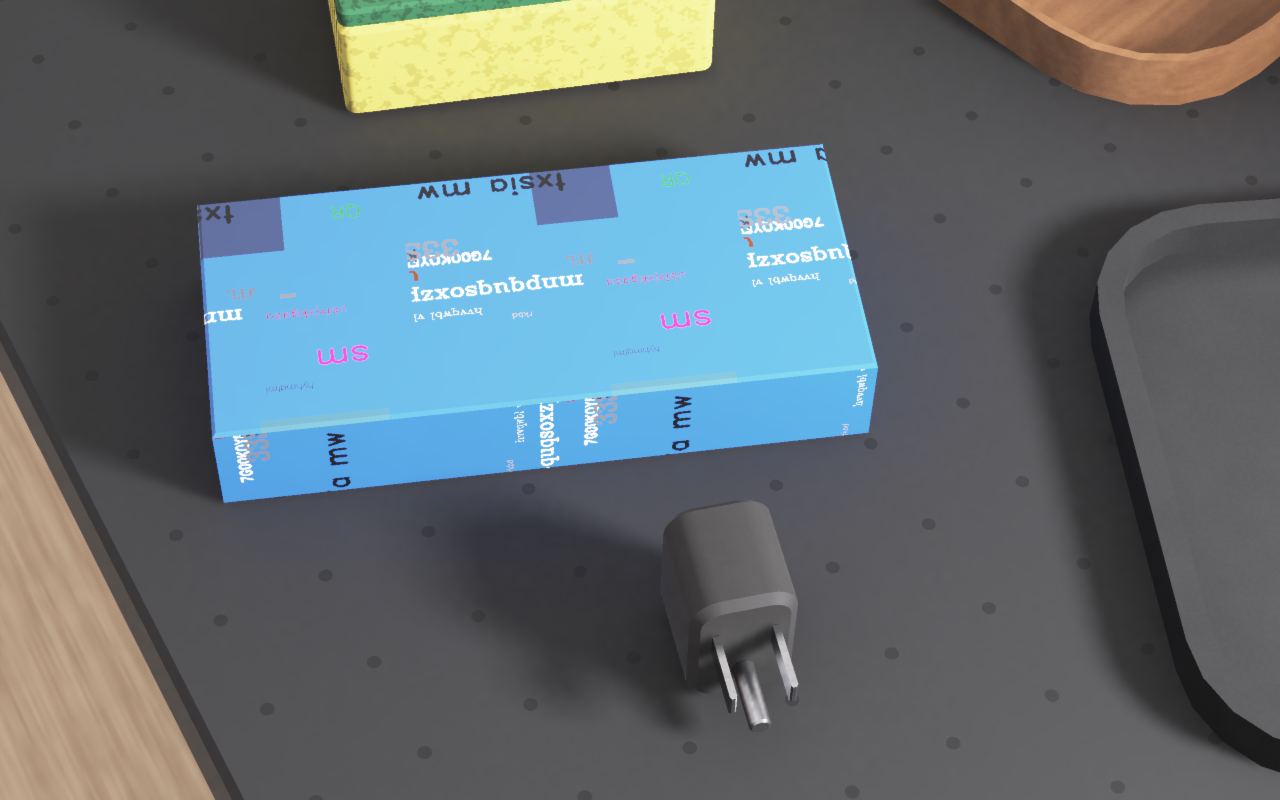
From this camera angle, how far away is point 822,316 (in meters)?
0.609

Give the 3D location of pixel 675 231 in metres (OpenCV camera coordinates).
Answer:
(0.008, -0.038, 0.623)

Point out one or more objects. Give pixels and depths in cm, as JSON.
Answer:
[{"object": "charger", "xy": [730, 603], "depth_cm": 55.4}]

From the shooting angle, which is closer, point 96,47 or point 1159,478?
point 1159,478

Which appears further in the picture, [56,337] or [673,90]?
[673,90]

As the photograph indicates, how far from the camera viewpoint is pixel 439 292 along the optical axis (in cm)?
61.1

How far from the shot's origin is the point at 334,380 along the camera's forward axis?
1.955ft

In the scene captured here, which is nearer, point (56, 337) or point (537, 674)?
point (537, 674)

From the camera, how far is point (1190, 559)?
589 millimetres

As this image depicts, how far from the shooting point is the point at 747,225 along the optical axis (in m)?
0.624

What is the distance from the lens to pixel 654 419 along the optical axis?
605 millimetres

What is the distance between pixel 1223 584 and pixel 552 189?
175mm

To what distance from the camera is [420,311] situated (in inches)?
23.93

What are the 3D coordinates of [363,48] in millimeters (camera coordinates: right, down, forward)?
(-66, -84, 657)

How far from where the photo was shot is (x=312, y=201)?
62.6 cm

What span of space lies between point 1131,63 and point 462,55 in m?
0.164

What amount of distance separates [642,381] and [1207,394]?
0.132 metres

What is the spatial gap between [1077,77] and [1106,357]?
0.092 meters
